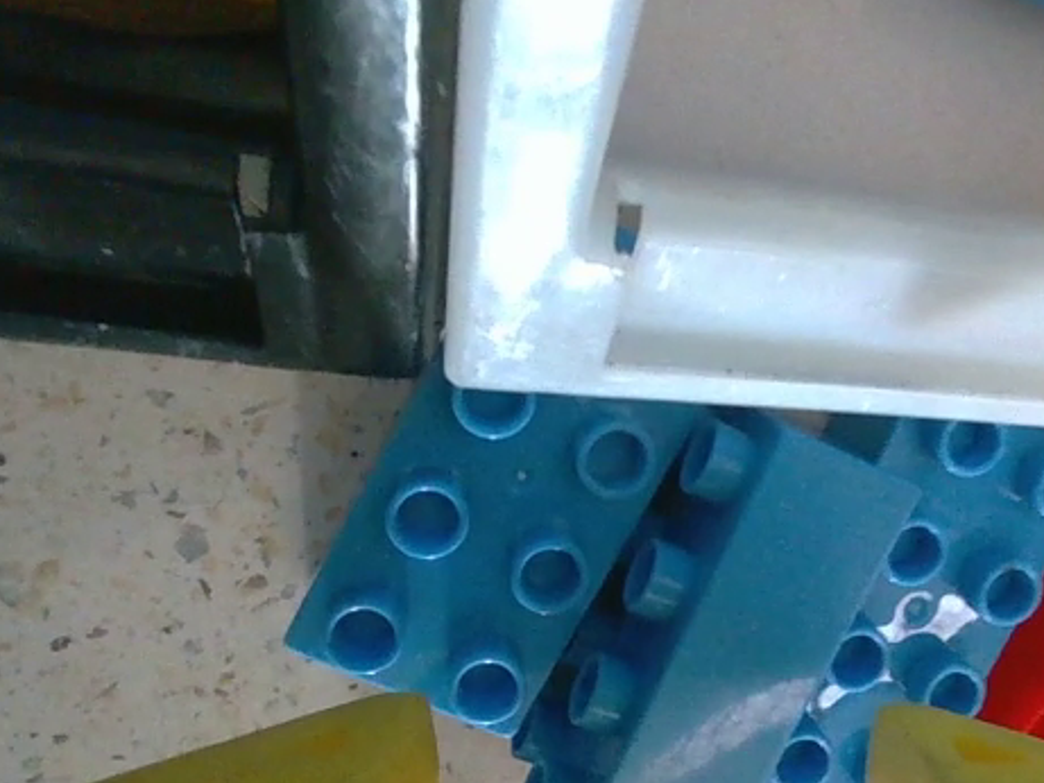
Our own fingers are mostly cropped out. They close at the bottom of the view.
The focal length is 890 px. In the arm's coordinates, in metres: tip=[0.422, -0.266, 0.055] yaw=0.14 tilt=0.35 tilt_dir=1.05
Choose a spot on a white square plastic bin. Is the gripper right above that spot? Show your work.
White square plastic bin: at (911, 313)
Going straight down, the gripper lands at: (631, 699)
Gap right in the image ≈ 0.027 m
Gap up in the image ≈ 0.045 m
Image right, in the arm's axes = (cos(yaw), sin(yaw)) = (cos(0.14), sin(0.14)) = (0.990, 0.140)
Image up, in the arm's axes = (-sin(yaw), cos(yaw)) = (-0.140, 0.990)
Move = gap right · image right + gap up · image up = 0.027 · (0.990, 0.140) + 0.045 · (-0.140, 0.990) = (0.020, 0.048) m
Target = tip + move = (0.422, -0.266) + (0.020, 0.048) = (0.442, -0.218) m
Distance to move = √(0.020² + 0.048²) = 0.052 m
Lined up (within 0.02 m)? 0.052 ≥ 0.02, so no
